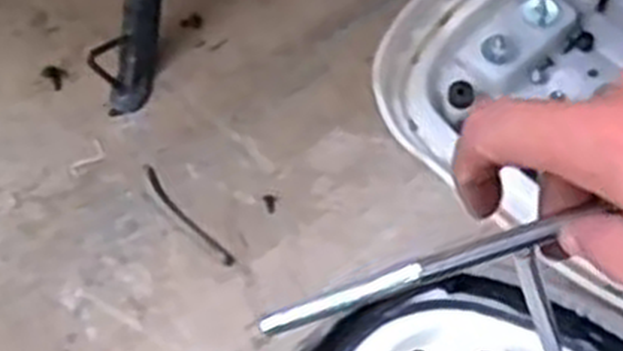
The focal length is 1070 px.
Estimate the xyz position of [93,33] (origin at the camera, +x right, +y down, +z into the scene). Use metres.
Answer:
(-0.176, -0.115, 0.877)

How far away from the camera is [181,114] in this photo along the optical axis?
831mm

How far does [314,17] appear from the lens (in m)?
0.862

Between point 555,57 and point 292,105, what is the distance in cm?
20.3

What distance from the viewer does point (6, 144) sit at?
83.6cm

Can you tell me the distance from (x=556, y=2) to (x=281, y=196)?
0.845 ft

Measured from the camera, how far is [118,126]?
0.833 meters

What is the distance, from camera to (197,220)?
784 millimetres

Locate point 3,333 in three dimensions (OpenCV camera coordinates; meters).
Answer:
(-0.215, 0.111, 0.767)

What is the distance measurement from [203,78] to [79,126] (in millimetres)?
102

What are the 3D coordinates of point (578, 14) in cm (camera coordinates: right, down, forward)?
(20.6, -12.4, 81.3)

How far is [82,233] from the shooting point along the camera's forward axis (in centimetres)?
79.5

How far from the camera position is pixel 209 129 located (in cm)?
82.1

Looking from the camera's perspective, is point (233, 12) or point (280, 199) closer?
point (280, 199)

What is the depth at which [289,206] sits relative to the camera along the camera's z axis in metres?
0.783

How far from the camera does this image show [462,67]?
803mm

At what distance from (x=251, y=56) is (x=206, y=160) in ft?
0.324

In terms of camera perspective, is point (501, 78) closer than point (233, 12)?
Yes

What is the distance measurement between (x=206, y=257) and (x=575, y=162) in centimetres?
50.0

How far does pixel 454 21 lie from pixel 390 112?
103mm
